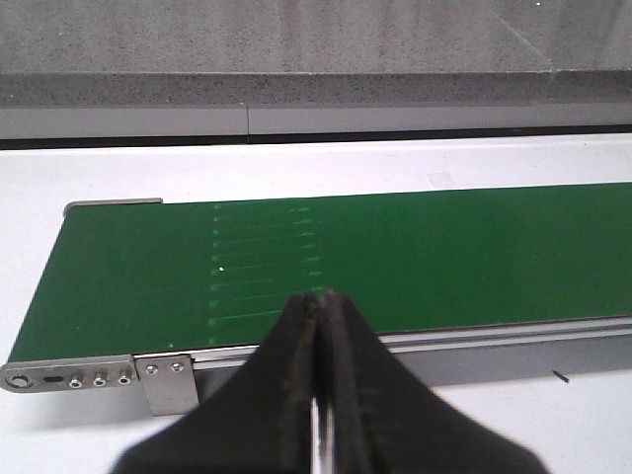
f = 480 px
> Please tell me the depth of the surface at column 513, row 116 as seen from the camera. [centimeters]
64.1 centimeters or so.
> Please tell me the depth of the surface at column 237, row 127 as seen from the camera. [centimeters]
60.4 centimeters or so.
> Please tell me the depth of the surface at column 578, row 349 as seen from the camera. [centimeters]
40.5 centimeters or so.
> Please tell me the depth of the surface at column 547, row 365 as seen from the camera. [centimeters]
39.1 centimeters or so.
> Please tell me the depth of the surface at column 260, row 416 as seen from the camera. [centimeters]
6.7 centimeters or so.
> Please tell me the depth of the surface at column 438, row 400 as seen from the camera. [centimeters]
7.1 centimeters or so.
